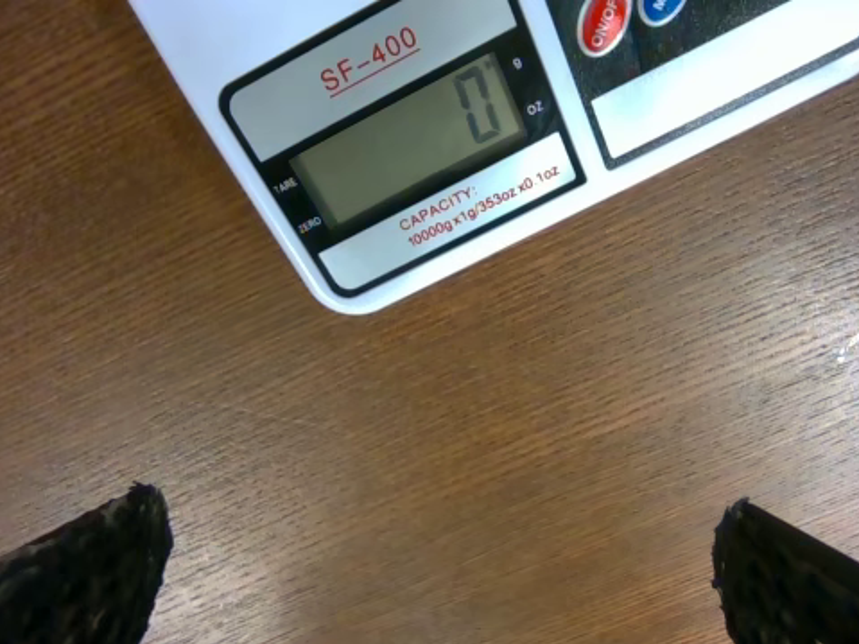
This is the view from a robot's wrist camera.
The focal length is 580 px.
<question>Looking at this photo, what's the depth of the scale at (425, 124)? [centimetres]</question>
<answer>13 cm</answer>
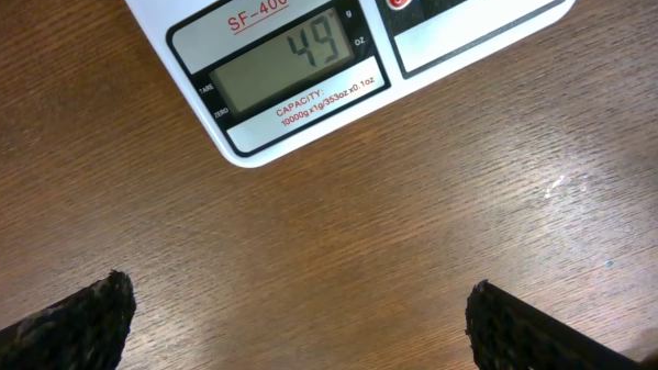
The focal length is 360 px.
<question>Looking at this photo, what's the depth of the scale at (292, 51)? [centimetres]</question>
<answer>13 cm</answer>
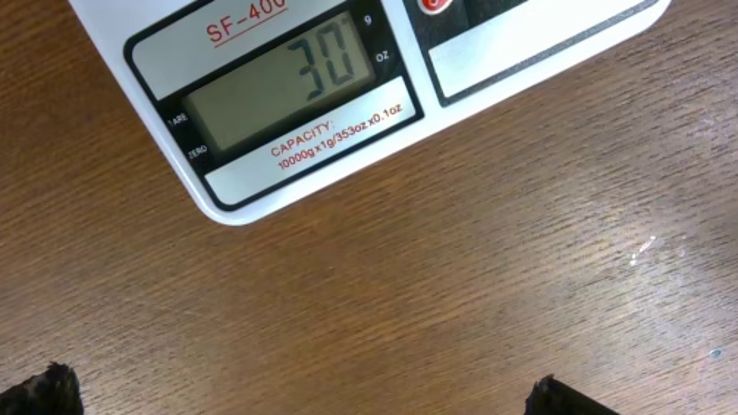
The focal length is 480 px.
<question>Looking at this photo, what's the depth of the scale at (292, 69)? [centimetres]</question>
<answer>13 cm</answer>
